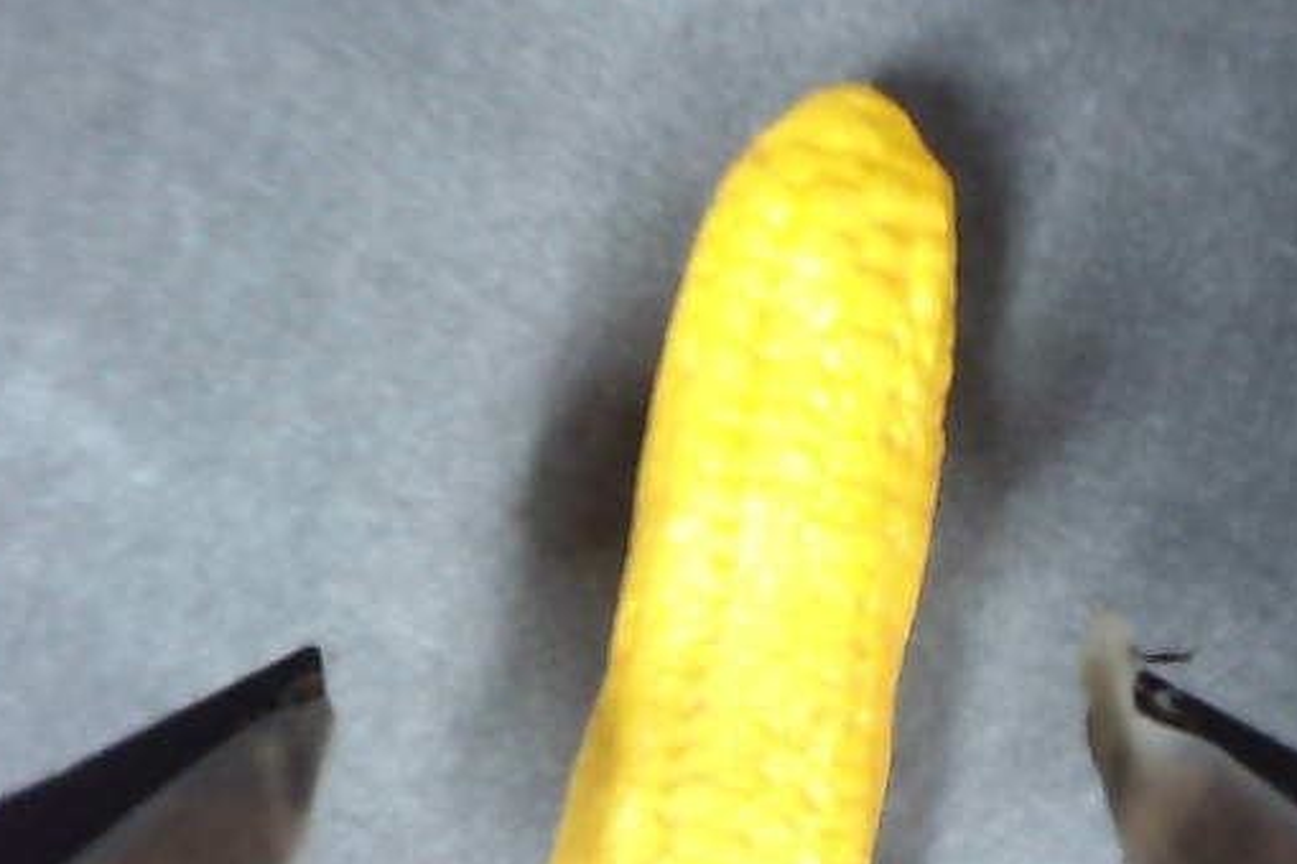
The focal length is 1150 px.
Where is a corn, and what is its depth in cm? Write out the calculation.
Position in the image: (712, 855)
Endpoints: (626, 569), (911, 614)
Size in the image = √((911 − 626)² + (614 − 569)²) = 289 px
Actual size ≈ 3.3 cm
Depth = focal length × actual size / size in the image = 1150 × 3.3 / 289 = 13.1 cm
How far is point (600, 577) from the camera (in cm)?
16.1
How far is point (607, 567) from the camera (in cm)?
16.1
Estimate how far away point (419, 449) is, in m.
0.16
